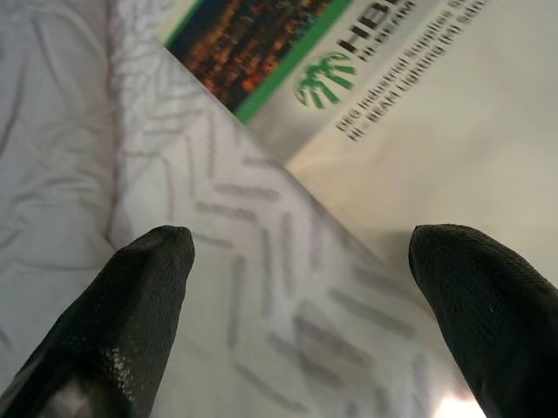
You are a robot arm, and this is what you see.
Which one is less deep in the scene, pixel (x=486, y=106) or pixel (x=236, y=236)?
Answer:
pixel (x=486, y=106)
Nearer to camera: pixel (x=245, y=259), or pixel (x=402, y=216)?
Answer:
pixel (x=402, y=216)
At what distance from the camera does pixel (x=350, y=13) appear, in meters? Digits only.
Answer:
0.132
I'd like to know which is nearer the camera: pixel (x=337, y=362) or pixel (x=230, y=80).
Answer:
pixel (x=337, y=362)
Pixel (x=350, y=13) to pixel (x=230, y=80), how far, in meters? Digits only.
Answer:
0.057
